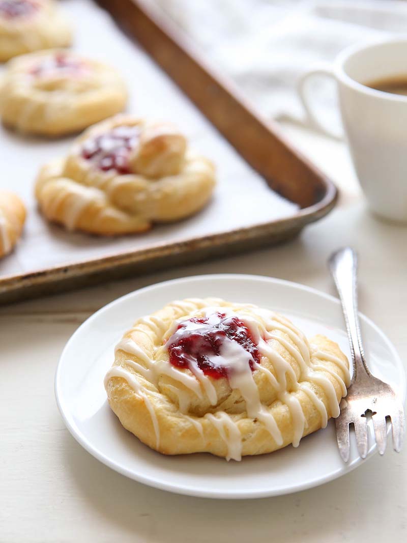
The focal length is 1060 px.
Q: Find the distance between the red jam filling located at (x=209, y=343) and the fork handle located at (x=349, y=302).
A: 9.3 cm.
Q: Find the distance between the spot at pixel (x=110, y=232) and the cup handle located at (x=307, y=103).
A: 15.0 cm.
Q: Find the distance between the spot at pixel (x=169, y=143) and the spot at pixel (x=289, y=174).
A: 7.3 cm.
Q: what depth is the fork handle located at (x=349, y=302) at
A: 49.3 cm.
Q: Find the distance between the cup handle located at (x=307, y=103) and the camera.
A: 64.8 cm.
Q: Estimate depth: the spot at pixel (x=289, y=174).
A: 62.5 cm.
